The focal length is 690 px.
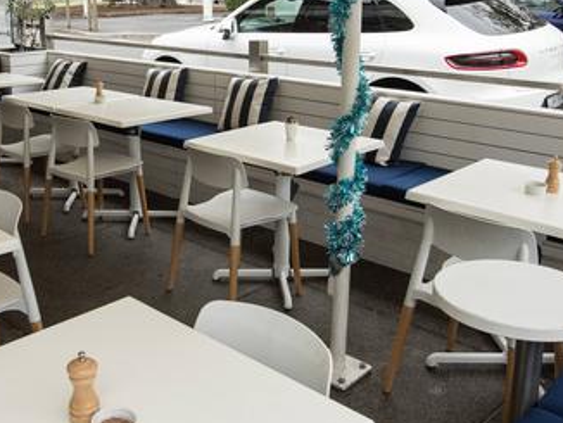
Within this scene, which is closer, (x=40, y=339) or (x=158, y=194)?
(x=40, y=339)

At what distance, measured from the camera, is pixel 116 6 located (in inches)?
880

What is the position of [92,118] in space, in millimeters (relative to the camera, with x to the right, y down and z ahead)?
(-1191, -589, 4297)

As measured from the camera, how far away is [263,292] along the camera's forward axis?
12.2ft

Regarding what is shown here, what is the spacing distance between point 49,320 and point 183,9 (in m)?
17.8

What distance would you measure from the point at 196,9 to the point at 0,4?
508 inches

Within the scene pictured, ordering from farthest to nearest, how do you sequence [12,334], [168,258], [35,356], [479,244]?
[168,258]
[12,334]
[479,244]
[35,356]

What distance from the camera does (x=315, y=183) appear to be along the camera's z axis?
14.2ft

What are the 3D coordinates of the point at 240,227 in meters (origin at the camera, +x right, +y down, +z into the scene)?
(-0.19, 0.07, 3.28)

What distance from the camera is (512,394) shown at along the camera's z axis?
2.30 meters

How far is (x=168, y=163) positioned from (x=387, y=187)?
211 centimetres

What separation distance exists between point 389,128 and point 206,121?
183 centimetres

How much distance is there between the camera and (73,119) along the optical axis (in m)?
4.15

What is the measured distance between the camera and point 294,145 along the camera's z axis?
3.48 m

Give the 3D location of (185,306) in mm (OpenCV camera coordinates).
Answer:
(-491, 479, 3563)

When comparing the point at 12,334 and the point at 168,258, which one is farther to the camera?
the point at 168,258

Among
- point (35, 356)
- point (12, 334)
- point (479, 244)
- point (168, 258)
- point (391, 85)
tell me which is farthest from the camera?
point (391, 85)

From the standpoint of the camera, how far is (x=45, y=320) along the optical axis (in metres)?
3.37

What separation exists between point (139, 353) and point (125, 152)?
14.0 ft

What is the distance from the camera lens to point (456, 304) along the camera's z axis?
79.9 inches

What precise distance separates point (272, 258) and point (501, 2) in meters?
3.02

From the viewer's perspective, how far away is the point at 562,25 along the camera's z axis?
32.3 ft

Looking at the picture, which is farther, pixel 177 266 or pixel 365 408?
pixel 177 266
